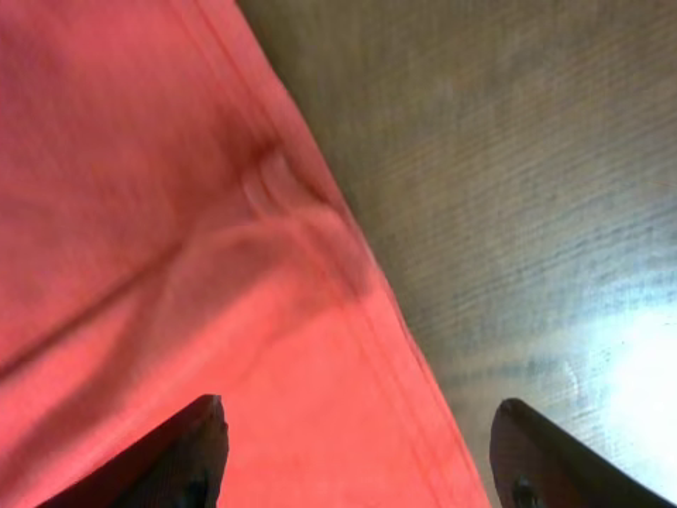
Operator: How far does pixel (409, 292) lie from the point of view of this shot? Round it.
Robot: Somewhere near 15 cm.
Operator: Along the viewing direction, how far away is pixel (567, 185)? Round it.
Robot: It's 14 cm away.
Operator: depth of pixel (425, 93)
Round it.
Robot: I'd estimate 14 cm.
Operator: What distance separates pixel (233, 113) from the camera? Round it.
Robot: I'd estimate 15 cm.
